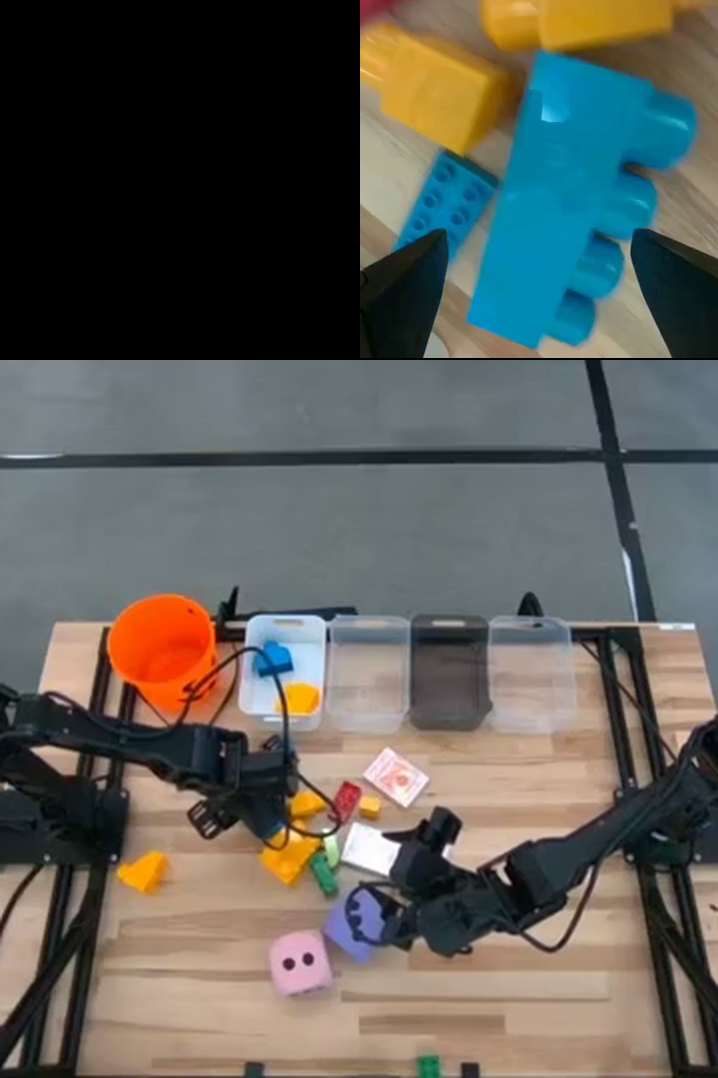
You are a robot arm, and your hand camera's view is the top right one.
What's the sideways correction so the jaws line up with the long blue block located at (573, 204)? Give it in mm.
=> 12mm right.
